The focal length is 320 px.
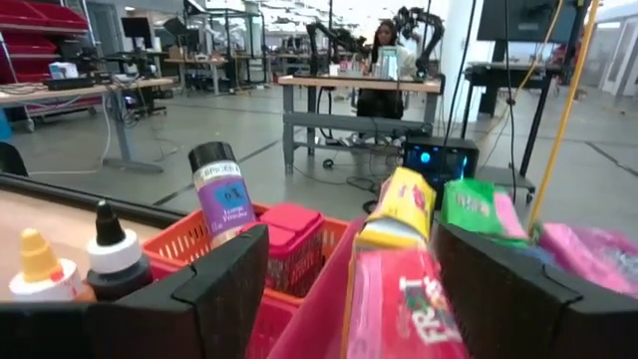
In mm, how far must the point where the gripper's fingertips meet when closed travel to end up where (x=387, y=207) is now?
60

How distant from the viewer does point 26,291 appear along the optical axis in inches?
6.13

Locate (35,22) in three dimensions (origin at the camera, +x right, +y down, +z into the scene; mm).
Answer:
(-3288, -1825, 3685)

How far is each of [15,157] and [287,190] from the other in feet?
6.441

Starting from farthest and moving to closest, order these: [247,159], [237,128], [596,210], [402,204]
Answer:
1. [237,128]
2. [247,159]
3. [596,210]
4. [402,204]

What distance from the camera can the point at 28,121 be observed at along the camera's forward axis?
3.913 meters

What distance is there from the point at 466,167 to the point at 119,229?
2.229 meters

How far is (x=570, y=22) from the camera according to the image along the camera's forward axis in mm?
1963

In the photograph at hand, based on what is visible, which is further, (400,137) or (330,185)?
(330,185)

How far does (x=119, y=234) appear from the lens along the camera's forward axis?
192mm

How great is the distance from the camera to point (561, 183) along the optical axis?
264.5cm

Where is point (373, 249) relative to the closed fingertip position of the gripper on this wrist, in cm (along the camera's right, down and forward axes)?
(1.4, 1.4, 4.1)

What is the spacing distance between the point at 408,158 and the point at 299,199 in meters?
0.831

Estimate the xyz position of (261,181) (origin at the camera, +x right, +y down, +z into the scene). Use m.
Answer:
(-0.483, 0.010, 2.647)

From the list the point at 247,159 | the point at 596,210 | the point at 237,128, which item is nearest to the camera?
the point at 596,210

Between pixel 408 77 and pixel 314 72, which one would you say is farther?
pixel 314 72

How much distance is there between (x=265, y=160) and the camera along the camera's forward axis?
3162 millimetres

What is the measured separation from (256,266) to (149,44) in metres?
5.352

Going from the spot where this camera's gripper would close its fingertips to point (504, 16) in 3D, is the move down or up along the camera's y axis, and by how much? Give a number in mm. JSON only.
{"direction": "up", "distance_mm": 1050}

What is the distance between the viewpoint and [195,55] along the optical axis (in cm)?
547.7

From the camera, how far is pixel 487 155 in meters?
2.982

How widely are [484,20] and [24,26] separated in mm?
4687

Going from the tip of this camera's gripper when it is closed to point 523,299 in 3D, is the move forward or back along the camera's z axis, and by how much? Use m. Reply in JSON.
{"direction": "back", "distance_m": 0.043}

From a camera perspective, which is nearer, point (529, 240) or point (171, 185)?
point (529, 240)

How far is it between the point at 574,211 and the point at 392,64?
1632 millimetres

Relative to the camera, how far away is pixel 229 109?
17.237 feet

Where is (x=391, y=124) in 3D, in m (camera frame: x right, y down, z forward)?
(0.527, -0.422, 2.402)
